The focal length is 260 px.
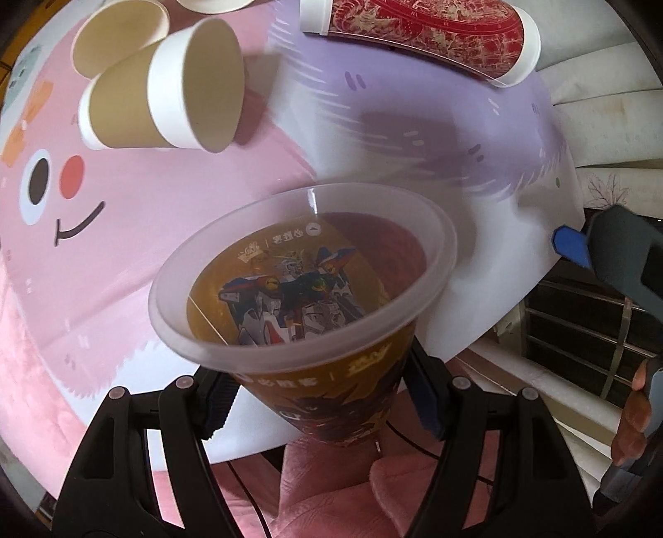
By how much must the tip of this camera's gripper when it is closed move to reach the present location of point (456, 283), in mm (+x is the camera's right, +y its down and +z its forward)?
(108, -18, 59)

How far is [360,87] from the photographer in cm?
15.4

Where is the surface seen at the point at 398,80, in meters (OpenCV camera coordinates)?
(0.057, -0.144, 0.158)

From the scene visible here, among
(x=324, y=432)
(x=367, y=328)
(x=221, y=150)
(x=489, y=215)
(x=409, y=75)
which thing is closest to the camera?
(x=367, y=328)

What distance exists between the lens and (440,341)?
0.640 ft

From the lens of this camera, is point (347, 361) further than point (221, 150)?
No

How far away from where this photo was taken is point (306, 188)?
5.85 inches

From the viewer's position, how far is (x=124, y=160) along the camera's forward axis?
128mm

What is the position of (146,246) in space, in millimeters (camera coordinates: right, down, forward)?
(-120, -10, 141)

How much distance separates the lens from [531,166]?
0.20m

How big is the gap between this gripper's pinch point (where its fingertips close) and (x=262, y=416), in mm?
110

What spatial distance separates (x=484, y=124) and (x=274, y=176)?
19.8 cm

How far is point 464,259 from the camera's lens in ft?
0.62

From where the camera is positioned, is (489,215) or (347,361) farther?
(489,215)

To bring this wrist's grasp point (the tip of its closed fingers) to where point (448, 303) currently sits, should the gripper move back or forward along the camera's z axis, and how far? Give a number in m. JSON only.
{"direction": "forward", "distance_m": 0.061}

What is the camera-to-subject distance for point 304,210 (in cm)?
14.5

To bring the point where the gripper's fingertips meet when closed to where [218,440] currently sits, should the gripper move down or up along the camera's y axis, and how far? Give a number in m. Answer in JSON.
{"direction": "down", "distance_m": 0.122}

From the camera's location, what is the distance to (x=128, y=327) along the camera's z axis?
0.14 metres

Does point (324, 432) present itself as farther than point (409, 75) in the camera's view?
No

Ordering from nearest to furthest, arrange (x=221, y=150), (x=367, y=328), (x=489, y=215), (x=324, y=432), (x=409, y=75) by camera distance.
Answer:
(x=367, y=328), (x=324, y=432), (x=221, y=150), (x=409, y=75), (x=489, y=215)

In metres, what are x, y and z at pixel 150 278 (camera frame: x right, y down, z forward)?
(-0.119, 0.011, 0.144)

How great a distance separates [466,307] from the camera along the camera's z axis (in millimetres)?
197

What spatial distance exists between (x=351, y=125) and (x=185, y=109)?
11.2 cm

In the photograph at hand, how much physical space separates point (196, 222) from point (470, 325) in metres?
0.24

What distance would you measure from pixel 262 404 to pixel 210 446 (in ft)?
0.26

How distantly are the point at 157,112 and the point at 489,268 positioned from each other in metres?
0.26

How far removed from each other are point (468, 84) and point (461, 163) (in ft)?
0.31
